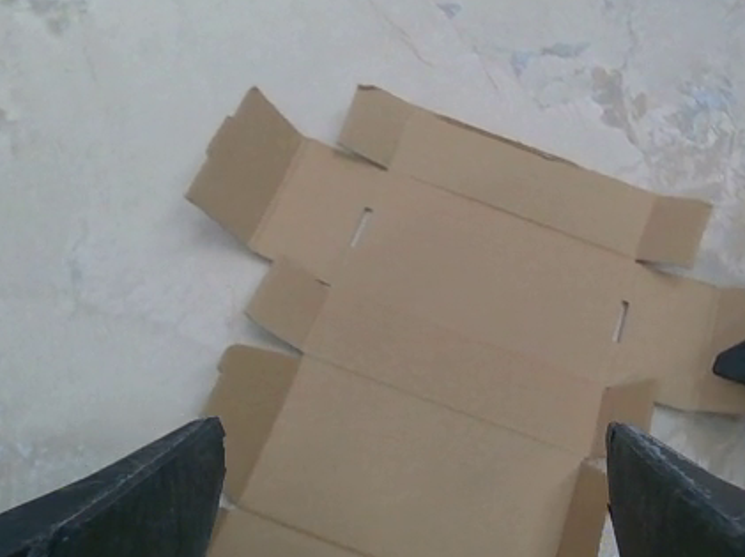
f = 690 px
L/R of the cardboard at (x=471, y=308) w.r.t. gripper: right
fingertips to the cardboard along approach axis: 21.0 centimeters
